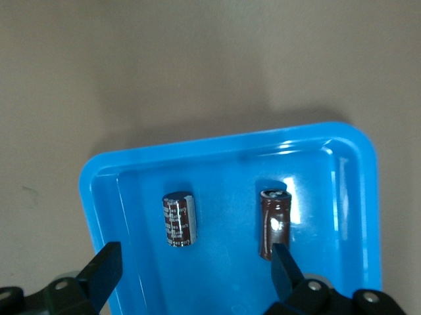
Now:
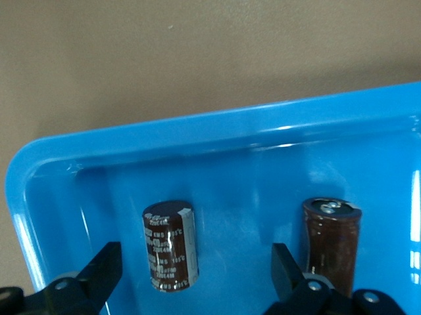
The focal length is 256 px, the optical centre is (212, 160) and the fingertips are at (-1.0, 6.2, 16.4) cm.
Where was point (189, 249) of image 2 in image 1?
[191, 220]
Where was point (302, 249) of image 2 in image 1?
[260, 220]
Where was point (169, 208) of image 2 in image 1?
[179, 195]
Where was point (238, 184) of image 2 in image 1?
[221, 180]
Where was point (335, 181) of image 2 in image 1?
[280, 179]
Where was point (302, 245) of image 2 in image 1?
[259, 217]
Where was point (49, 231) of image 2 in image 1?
[103, 211]
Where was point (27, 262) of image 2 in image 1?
[89, 231]
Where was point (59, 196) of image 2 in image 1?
[108, 188]
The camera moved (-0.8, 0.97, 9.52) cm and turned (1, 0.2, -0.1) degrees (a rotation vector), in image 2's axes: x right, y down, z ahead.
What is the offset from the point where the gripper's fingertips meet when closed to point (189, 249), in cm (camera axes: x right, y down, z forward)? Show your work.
Match in image 1: (191, 220)
Lens distortion: small
Without the rotation = (191, 220) rotated by (-1, -0.2, 0.1) degrees = (190, 225)
Parallax in y = 225 - 249 = -24 px
Pixels from centre = 225 - 160 = 65 px
Depth = (focal length * move down - pixels from centre * move ahead) / parallax = (256 * 0.97 - 65 * 9.52) / (-24) = (248.32 - 618.8) / (-24) = -370.48 / (-24) = 15.4 cm
Right of the camera = (x - centre x) * depth / focal length = (189 - 212) * 15.4 / 256 = -1.4 cm
Down from the camera = (y - centre y) * depth / focal length = (249 - 160) * 15.4 / 256 = 5.4 cm
Offset = (right, down, depth) - fingertips = (-1.4, 5.4, 15.4) - (-1.0, 6.2, 16.4) = (-0.4, -0.8, -1.0) cm
Between the fingers? yes
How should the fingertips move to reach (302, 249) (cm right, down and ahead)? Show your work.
Match in image 1: (260, 220)
Lens distortion: small
Without the rotation = (260, 220) rotated by (-1, -0.2, 0.1) degrees = (259, 225)
Parallax in x = 259 - 302 = -43 px
Pixels from centre = 259 - 212 = 47 px
Depth = (focal length * move right - pixels from centre * move ahead) / parallax = (256 * (-0.8) - 47 * 9.52) / (-43) = (-204.8 - 447.44) / (-43) = -652.24 / (-43) = 15.2 cm
Right of the camera = (x - centre x) * depth / focal length = (302 - 212) * 15.2 / 256 = 5.3 cm
Down from the camera = (y - centre y) * depth / focal length = (249 - 160) * 15.2 / 256 = 5.3 cm
Offset = (right, down, depth) - fingertips = (5.3, 5.3, 15.2) - (-1.0, 6.2, 16.4) = (6.3, -0.9, -1.2) cm
Between the fingers? no
